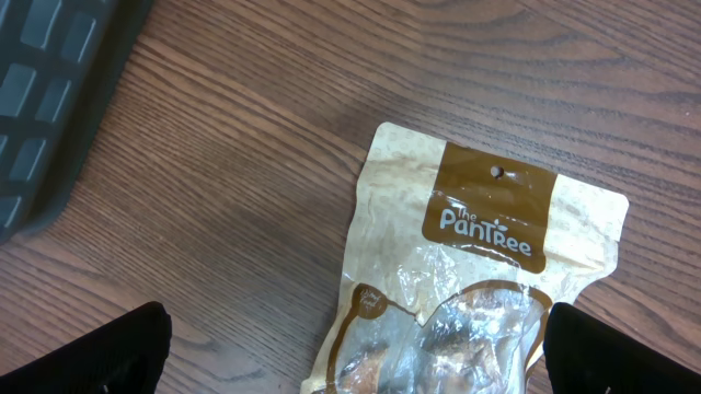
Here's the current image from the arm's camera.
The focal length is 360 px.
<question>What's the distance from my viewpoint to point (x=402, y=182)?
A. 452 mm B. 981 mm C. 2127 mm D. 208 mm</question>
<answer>D</answer>
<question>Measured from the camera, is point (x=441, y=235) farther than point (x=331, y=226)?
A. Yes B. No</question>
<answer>B</answer>
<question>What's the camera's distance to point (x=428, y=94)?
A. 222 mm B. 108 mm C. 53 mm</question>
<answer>A</answer>
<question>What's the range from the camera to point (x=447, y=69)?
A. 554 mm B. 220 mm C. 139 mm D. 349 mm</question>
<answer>B</answer>
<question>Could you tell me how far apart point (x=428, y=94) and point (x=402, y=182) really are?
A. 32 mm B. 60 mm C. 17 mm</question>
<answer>B</answer>
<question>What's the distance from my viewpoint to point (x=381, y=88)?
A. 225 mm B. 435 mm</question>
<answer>A</answer>
